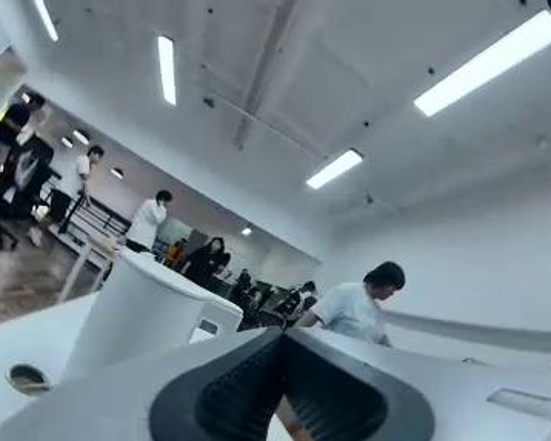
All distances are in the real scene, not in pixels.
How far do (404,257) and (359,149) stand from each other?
159.0cm

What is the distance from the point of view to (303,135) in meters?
3.351

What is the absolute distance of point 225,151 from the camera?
4262mm

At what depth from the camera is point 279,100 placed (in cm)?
294.7

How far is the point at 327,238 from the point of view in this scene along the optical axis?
4593mm

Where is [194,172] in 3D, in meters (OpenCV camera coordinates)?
(-1.465, -0.864, 4.041)

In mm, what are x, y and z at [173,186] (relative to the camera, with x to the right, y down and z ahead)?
(-2749, -906, 5919)

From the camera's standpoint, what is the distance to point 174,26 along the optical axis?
255.0 cm

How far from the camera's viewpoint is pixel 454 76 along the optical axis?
117.8 cm

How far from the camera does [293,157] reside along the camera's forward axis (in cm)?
393.4

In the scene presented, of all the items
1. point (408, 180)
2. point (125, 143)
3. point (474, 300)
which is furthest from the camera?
point (125, 143)

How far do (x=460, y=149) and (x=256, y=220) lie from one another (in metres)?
3.315

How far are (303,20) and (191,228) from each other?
581.4cm

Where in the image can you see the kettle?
(139,317)

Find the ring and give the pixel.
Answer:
[26, 377]

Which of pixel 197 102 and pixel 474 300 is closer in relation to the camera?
pixel 474 300

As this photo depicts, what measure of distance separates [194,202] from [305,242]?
137.05 inches

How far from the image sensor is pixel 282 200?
4449mm

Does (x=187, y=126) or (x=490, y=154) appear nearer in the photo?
(x=490, y=154)
